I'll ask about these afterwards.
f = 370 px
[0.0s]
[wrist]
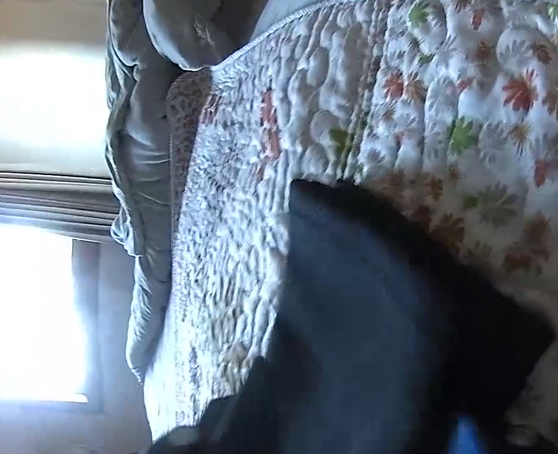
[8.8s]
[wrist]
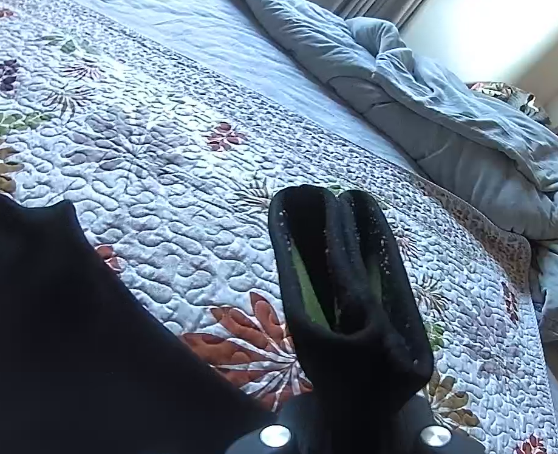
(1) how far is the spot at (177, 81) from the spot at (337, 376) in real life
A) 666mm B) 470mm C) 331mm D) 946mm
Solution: A
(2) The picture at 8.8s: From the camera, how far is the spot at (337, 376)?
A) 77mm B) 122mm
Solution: A
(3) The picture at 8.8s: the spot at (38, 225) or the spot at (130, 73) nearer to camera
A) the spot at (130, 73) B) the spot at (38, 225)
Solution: B
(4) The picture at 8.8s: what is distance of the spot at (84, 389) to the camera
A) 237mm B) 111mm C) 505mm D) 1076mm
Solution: A
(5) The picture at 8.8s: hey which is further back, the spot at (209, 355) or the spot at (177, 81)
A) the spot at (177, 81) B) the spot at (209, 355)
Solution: A
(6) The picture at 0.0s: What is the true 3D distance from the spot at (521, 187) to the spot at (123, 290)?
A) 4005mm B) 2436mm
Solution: B
